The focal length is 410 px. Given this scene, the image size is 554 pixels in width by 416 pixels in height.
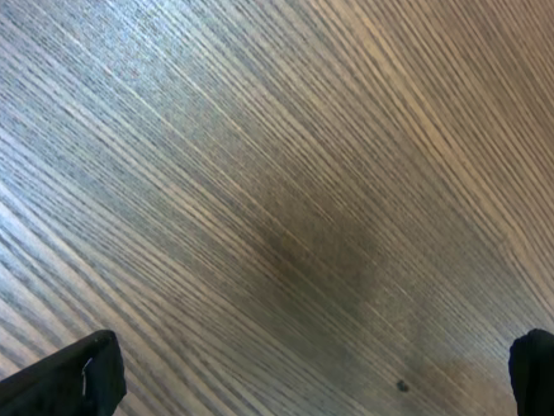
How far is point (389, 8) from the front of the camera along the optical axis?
0.152 metres

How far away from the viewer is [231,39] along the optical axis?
0.485 ft

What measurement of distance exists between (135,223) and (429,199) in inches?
4.57

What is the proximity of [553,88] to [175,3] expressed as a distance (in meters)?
0.157

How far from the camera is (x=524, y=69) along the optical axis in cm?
16.2

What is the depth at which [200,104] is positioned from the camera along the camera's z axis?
150mm

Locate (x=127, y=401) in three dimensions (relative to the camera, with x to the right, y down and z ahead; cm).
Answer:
(-5.7, 7.5, 16.6)

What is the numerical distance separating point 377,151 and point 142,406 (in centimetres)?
13.6

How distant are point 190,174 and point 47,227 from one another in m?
0.052

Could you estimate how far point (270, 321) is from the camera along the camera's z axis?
0.168 metres

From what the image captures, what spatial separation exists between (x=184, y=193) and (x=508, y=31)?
0.146 meters

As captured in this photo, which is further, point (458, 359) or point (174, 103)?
point (458, 359)

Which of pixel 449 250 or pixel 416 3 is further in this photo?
pixel 449 250

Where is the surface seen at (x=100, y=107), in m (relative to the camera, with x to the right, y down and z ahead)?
(-0.059, -0.034, 0.147)

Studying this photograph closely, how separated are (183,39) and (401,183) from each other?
98mm

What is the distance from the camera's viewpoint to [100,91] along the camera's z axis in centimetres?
14.6

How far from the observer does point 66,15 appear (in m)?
0.141

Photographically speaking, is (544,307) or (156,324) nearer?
(156,324)

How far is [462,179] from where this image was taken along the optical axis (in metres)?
0.168

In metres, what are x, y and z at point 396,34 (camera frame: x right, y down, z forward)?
(0.046, -0.067, 0.154)

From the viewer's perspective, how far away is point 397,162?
0.536 feet
